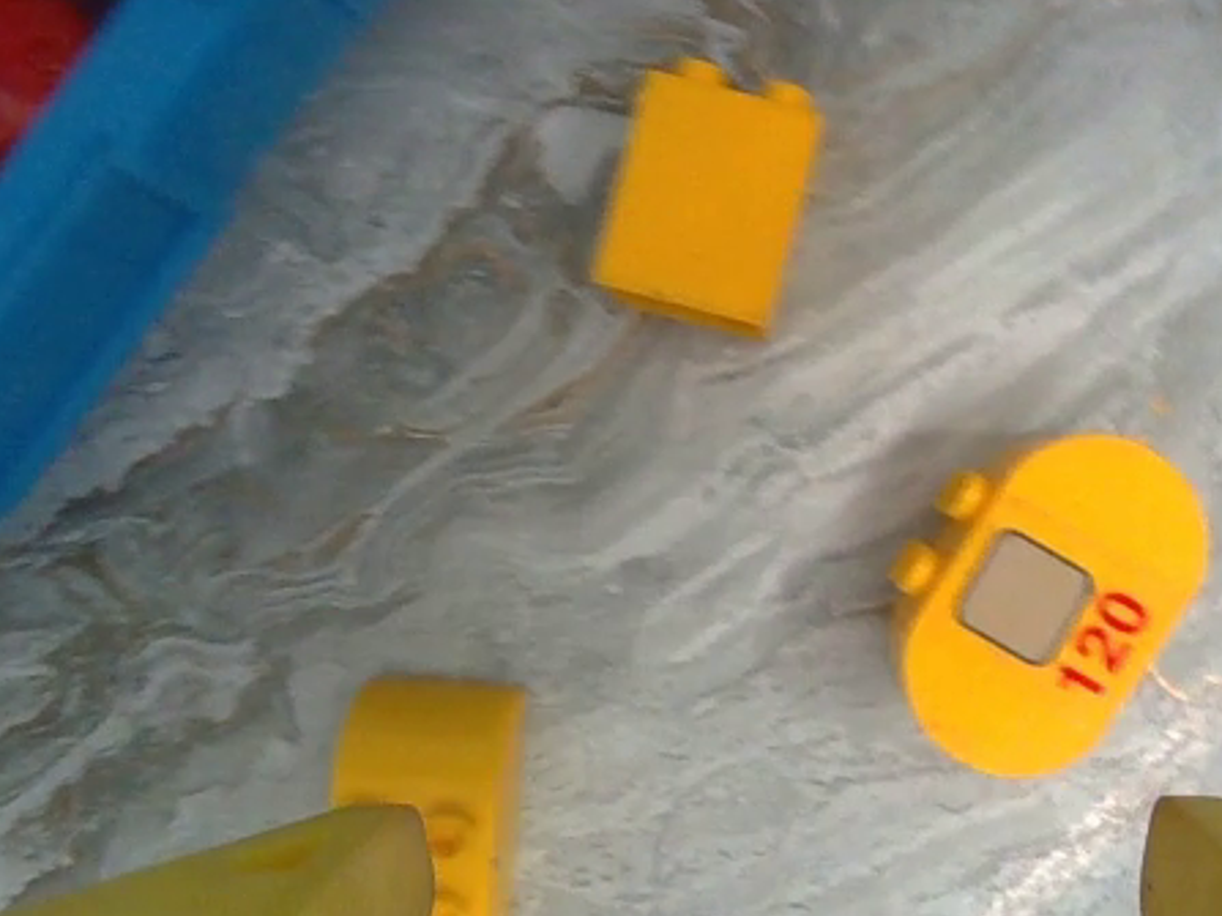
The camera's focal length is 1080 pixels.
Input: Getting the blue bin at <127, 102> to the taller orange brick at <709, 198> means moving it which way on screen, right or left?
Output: right
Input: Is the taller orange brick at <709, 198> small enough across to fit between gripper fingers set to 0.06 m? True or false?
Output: true
